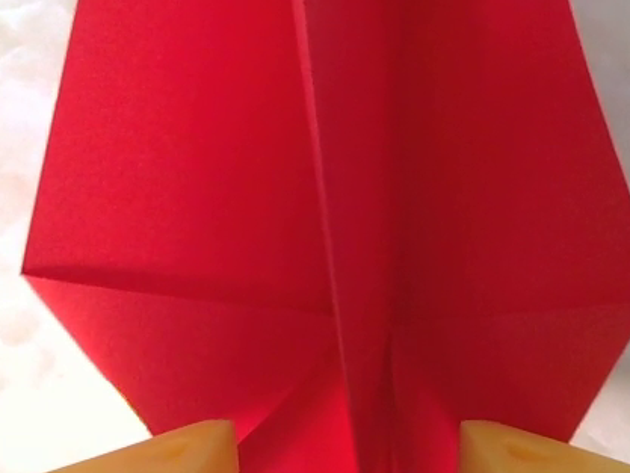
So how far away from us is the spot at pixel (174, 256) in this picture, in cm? 9.1 centimeters.
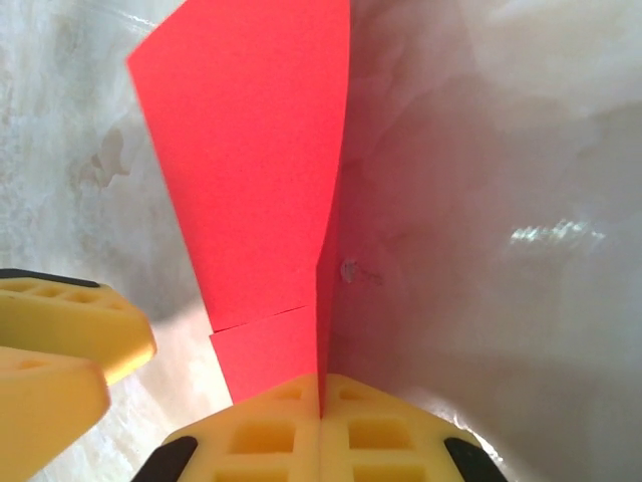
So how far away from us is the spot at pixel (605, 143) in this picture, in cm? 7.2 centimeters.
